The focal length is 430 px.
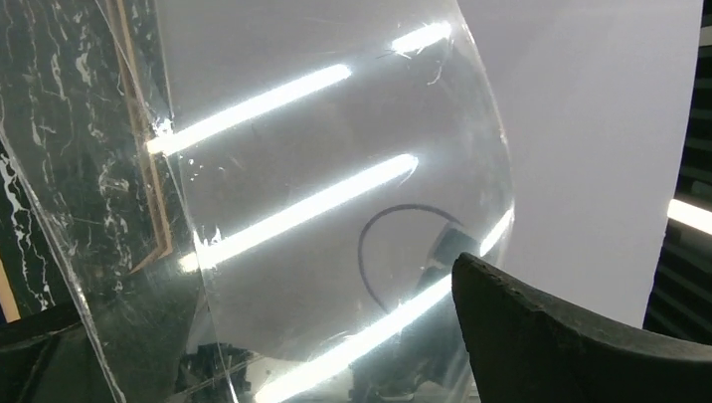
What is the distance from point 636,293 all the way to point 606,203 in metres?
0.215

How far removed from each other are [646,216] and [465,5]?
54.0 centimetres

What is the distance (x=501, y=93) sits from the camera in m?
0.820

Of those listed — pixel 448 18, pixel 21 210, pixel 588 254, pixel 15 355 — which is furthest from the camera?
pixel 588 254

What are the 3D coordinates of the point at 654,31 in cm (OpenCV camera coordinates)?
(52.6, -30.0, 78.2)

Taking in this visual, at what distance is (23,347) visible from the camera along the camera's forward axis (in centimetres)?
6.0

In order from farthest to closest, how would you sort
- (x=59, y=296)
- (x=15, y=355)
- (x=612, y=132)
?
(x=612, y=132), (x=59, y=296), (x=15, y=355)

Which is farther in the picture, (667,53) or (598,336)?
(667,53)

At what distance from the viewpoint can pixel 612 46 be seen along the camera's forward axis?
789 mm

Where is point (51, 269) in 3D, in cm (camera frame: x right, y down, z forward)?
(-33.9, 7.5, 45.4)

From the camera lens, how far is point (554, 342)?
0.266ft

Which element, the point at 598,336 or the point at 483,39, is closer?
the point at 598,336

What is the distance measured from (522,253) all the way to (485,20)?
1.512ft

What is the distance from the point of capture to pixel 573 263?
2.960 feet

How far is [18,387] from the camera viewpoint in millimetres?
58

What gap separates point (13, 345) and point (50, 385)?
0.033 feet

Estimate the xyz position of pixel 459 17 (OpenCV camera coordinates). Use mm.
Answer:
(186, -331, 783)

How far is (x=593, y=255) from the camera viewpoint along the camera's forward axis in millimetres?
896

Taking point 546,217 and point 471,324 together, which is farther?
point 546,217

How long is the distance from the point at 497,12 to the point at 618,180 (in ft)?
1.297

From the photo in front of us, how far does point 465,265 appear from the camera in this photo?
0.444 feet

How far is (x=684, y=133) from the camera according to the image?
82.1 cm

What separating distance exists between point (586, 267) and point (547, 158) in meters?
0.248
